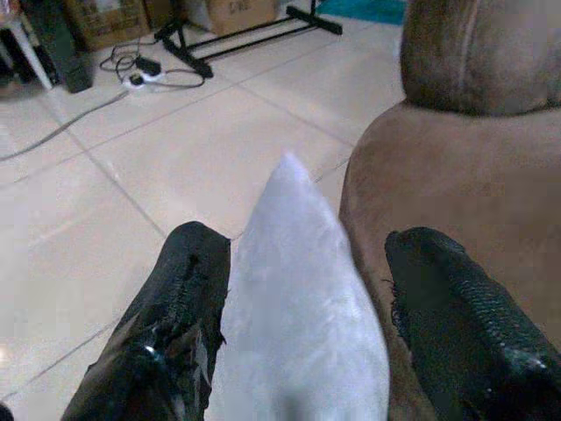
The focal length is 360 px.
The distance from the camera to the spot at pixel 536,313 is twenty-three centimetres.
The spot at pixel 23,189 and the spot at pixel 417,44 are ninety-seven centimetres apart.
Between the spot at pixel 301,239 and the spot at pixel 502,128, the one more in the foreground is the spot at pixel 301,239.
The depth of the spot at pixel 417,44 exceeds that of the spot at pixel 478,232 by twelve centimetres.
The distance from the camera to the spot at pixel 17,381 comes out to sixty centimetres.
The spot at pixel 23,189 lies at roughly ninety-one centimetres from the camera.
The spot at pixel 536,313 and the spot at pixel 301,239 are seventeen centimetres apart.
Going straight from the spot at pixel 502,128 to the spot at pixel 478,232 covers eighteen centimetres.
